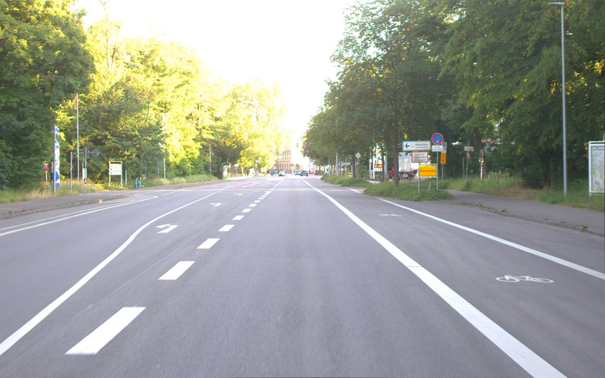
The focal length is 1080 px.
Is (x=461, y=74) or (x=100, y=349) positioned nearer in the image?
(x=100, y=349)

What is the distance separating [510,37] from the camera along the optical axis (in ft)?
169

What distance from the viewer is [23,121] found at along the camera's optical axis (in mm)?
61468

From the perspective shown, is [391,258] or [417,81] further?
[417,81]

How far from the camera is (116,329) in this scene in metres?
10.0

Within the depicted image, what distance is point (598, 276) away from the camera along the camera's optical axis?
1589cm

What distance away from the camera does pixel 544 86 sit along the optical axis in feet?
160

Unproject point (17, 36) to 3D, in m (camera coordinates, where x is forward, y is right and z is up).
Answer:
(63.61, -16.67, 8.69)

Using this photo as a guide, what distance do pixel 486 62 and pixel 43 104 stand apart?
2636 cm

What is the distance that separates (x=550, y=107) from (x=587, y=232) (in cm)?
2506

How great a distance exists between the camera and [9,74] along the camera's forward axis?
6393 cm

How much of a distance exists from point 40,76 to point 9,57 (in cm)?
534

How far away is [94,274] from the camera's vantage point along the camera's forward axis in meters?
15.6

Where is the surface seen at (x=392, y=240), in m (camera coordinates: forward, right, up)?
(22.59, 1.92, -1.15)

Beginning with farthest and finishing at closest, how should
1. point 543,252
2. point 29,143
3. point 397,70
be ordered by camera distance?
point 29,143 → point 397,70 → point 543,252

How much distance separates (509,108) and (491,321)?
154ft

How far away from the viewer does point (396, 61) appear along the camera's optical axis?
61562 millimetres

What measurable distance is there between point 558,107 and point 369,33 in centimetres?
1422

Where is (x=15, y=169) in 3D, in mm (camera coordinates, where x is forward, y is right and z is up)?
(61922, -16359, 862)

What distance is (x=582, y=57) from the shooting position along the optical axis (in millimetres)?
49616

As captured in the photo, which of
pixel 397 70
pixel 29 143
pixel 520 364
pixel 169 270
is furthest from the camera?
pixel 29 143

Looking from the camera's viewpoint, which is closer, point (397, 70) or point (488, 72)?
point (488, 72)

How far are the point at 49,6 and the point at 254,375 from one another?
58.1m
